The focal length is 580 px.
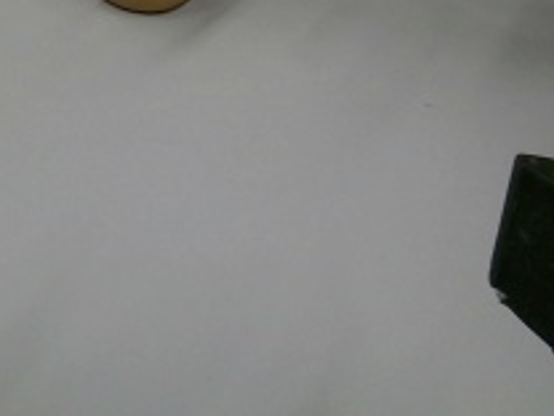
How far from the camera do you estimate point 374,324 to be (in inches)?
8.78

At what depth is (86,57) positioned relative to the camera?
0.339 m

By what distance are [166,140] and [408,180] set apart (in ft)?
0.389

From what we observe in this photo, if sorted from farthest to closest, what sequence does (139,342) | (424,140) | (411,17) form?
(411,17), (424,140), (139,342)

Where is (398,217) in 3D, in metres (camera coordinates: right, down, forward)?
(0.052, 0.004, 0.269)

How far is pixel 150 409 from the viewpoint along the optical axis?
0.182m

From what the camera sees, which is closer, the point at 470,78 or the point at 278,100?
the point at 278,100

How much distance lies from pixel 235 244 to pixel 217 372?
60 millimetres

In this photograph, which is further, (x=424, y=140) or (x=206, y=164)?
(x=424, y=140)

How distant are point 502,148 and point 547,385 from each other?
141 mm

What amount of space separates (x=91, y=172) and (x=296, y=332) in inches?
4.73

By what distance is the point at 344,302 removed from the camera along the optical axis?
0.228 meters

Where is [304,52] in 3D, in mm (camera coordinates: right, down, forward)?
(17, -101, 377)

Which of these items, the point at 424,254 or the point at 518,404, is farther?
the point at 424,254

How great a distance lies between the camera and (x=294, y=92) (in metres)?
0.338

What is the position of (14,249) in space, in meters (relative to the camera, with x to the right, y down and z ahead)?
(-0.105, 0.017, 0.219)

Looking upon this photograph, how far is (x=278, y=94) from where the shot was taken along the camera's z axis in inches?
13.15

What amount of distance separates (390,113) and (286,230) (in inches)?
4.59

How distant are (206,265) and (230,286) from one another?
1.4 centimetres

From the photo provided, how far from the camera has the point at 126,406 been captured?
182 mm

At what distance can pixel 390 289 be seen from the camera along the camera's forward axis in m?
0.237

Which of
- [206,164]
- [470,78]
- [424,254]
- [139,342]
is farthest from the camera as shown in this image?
[470,78]

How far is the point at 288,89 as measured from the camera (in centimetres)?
33.9
